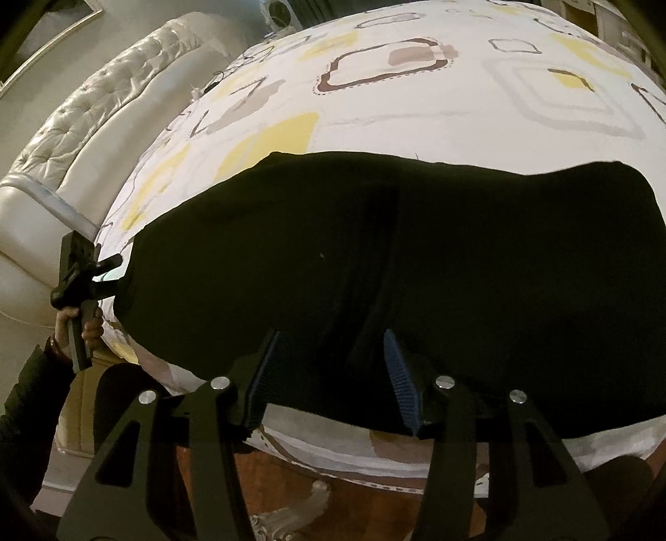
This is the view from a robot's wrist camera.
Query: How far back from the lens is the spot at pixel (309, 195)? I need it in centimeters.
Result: Close to 21.8 cm.
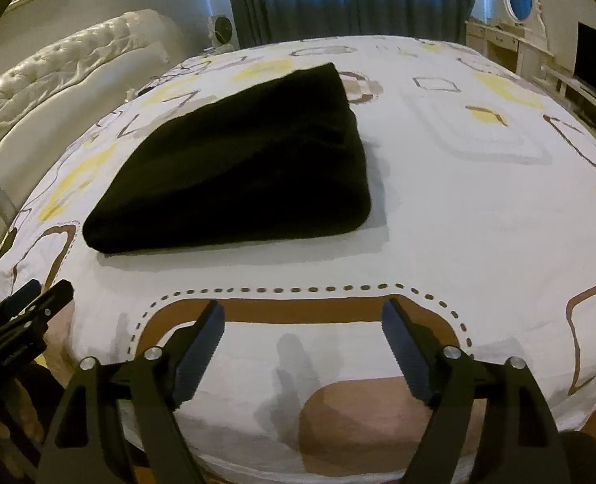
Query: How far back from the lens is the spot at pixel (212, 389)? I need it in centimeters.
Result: Close to 13.9 cm.
